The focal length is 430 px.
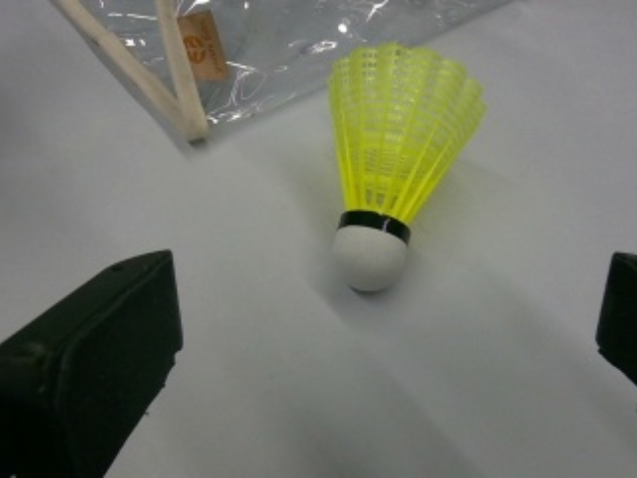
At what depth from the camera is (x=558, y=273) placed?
0.162 metres

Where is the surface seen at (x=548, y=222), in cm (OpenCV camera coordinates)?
(9.8, -0.7, 17.6)

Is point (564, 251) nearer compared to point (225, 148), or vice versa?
point (564, 251)

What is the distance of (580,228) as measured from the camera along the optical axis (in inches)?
6.84

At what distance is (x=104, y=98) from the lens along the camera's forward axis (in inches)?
9.11

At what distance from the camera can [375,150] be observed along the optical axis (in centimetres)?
15.0

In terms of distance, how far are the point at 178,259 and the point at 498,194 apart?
0.138 meters

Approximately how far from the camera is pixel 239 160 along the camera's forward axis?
20.3 cm

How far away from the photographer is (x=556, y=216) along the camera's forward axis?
0.178 meters

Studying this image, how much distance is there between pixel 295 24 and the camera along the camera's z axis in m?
0.264

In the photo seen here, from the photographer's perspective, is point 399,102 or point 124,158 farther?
point 124,158

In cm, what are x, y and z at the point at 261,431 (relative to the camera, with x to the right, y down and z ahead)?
(-1.7, 6.0, 13.6)

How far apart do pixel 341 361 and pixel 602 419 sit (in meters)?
0.086

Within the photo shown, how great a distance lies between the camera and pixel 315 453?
131 mm

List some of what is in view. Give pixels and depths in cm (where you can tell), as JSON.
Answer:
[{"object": "bag", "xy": [229, 50]}, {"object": "shuttlecock", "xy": [389, 150], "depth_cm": 14.9}]

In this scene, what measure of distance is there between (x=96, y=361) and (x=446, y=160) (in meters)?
0.130

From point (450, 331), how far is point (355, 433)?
4.8cm

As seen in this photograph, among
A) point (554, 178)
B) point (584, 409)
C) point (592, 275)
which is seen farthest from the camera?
point (554, 178)
